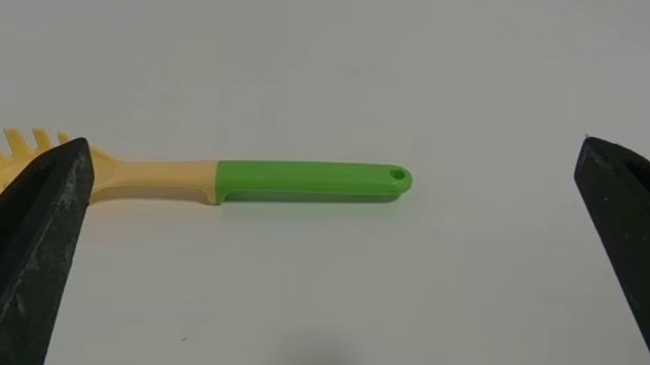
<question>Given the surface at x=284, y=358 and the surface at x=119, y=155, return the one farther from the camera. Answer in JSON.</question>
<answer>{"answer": "surface at x=119, y=155"}</answer>
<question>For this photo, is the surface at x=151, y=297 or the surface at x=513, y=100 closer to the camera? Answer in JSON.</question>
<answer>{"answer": "surface at x=151, y=297"}</answer>
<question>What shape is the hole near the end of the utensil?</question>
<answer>It is a small oval hole.</answer>
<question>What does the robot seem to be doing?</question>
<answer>Reaching to pick up a kitchen utensil.</answer>
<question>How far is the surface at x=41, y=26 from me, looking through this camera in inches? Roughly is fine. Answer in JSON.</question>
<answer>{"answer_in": 15}</answer>
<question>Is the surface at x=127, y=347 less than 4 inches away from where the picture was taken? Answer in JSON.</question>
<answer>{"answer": false}</answer>
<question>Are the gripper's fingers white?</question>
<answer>No, they are black.</answer>
